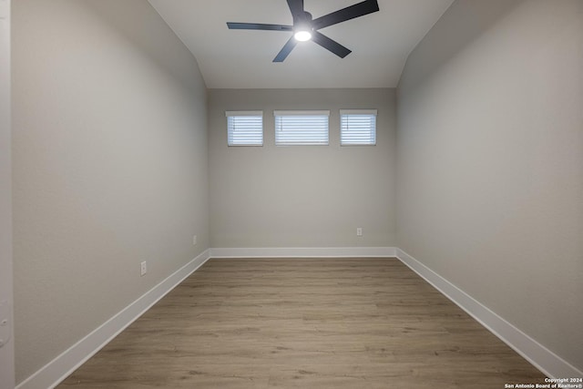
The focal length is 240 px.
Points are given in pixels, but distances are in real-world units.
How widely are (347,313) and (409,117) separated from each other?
2787 mm

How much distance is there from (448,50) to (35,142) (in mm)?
3401

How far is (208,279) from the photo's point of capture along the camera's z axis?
3.02 m

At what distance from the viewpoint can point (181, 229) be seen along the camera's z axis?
118 inches

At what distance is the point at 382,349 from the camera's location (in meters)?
1.66

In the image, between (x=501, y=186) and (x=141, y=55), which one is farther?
(x=141, y=55)

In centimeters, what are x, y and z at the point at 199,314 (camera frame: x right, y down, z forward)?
(-82, 107, 215)

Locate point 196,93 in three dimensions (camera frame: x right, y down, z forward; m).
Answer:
(-1.37, -1.46, 3.47)

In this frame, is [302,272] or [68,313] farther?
[302,272]

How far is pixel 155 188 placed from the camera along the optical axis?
7.91 feet

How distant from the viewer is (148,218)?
228 centimetres

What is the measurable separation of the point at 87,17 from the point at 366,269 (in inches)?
146

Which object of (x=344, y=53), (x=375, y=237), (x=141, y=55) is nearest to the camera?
(x=141, y=55)

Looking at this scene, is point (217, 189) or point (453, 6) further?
point (217, 189)

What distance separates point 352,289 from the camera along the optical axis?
8.72ft

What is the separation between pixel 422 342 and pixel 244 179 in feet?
10.2

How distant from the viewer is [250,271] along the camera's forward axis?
331cm

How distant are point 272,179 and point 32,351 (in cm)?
310

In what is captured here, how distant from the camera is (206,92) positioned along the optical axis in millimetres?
3893

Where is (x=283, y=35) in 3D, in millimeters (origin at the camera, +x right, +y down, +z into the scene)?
(-94, -1928, 2930)

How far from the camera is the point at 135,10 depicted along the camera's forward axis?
2.13 m

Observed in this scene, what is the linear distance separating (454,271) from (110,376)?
2879mm

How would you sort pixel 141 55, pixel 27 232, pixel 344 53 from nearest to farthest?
pixel 27 232 → pixel 141 55 → pixel 344 53
